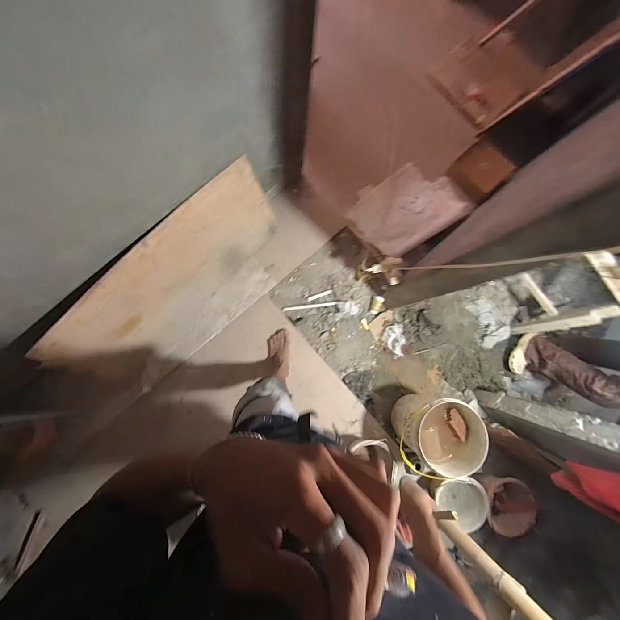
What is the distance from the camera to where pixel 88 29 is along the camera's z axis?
516 millimetres

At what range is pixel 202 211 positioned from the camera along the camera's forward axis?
1101 millimetres

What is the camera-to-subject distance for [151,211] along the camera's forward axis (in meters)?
0.96

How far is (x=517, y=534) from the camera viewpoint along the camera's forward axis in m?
1.31

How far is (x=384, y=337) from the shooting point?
154.4 cm

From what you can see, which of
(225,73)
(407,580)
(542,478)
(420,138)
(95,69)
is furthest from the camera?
(420,138)

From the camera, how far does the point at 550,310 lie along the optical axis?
1.46m

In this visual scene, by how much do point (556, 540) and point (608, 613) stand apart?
0.23 meters

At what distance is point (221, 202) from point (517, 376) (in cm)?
190.8

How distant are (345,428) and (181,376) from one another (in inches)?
35.14

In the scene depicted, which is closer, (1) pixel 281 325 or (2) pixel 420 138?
(1) pixel 281 325

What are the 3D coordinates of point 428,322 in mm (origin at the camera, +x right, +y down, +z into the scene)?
(705, 76, 1611)

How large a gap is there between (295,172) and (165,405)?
135.0 centimetres

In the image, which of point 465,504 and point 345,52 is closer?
point 465,504

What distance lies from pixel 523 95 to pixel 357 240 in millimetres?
1317

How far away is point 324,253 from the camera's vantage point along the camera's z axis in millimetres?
1540

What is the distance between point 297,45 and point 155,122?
1.585 feet

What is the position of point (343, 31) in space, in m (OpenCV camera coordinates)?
(0.215, -1.794, 1.749)

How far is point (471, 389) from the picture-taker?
161.2 cm

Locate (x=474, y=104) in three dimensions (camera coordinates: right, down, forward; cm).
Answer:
(102.1, -127.3, 168.2)

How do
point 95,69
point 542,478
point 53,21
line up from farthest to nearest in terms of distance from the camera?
point 542,478 → point 95,69 → point 53,21

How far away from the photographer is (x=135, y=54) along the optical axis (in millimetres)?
584

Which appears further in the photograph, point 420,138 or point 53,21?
point 420,138
